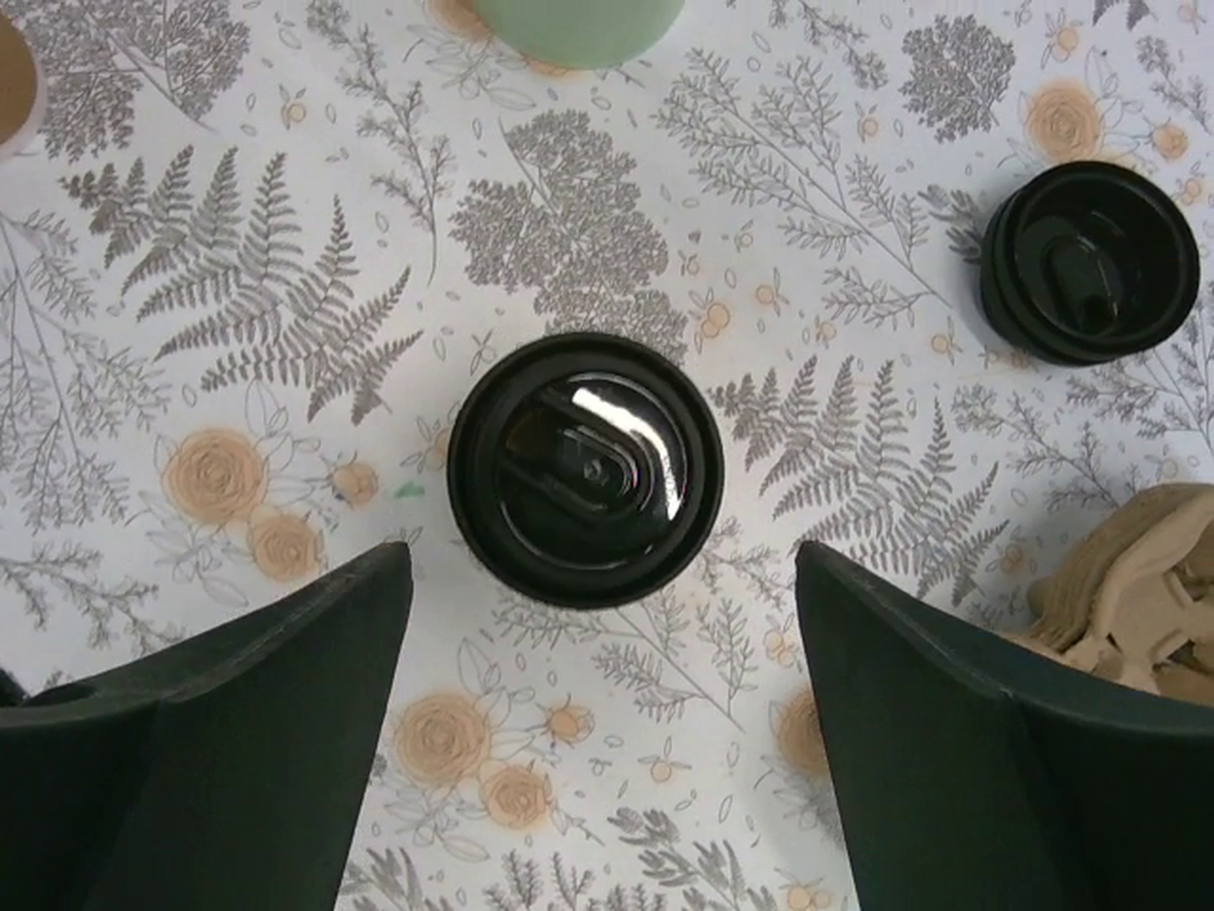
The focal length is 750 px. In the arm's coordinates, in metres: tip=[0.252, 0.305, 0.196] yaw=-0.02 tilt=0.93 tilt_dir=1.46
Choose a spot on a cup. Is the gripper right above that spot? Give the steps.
Cup: at (562, 33)
Spot straight below the gripper: (575, 540)
Error right in the picture: about -0.001 m
Error up in the picture: about 0.207 m
Picture right, in the arm's axes = (cos(yaw), sin(yaw)) = (cos(-0.02), sin(-0.02)) = (1.000, -0.020)
Picture up, in the arm's axes = (-sin(yaw), cos(yaw)) = (0.020, 1.000)
Move = error right * picture right + error up * picture up = -0.001 * (1.000, -0.020) + 0.207 * (0.020, 1.000) = (0.003, 0.207) m
Goal = tip + move = (0.252, 0.305) + (0.003, 0.207) = (0.255, 0.512) m
Distance to move = sqrt(0.003^2 + 0.207^2) = 0.207 m
Lined up (within 0.02 m)? 0.207 >= 0.02, so no
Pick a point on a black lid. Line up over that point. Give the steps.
Black lid: at (583, 456)
Spot straight below the gripper: (575, 540)
Error right in the picture: about 0.002 m
Error up in the picture: about 0.025 m
Picture right, in the arm's axes = (cos(yaw), sin(yaw)) = (cos(-0.02), sin(-0.02)) = (1.000, -0.020)
Picture up, in the arm's axes = (-sin(yaw), cos(yaw)) = (0.020, 1.000)
Move = error right * picture right + error up * picture up = 0.002 * (1.000, -0.020) + 0.025 * (0.020, 1.000) = (0.003, 0.025) m
Goal = tip + move = (0.252, 0.305) + (0.003, 0.025) = (0.255, 0.330) m
Distance to move = sqrt(0.003^2 + 0.025^2) = 0.025 m
Lined up before moving (within 0.02 m)? 0.025 >= 0.02, so no
